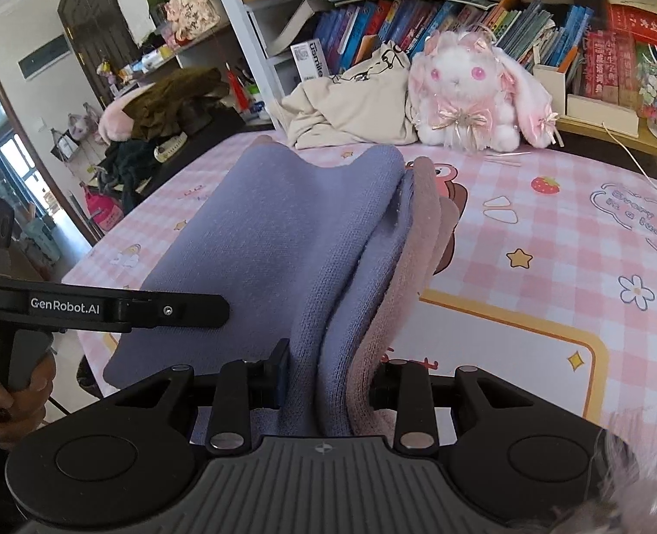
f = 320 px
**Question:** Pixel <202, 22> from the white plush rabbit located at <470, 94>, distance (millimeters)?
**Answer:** 639

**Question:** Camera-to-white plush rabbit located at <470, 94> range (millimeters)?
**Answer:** 352

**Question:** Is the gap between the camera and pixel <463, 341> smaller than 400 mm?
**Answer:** Yes.

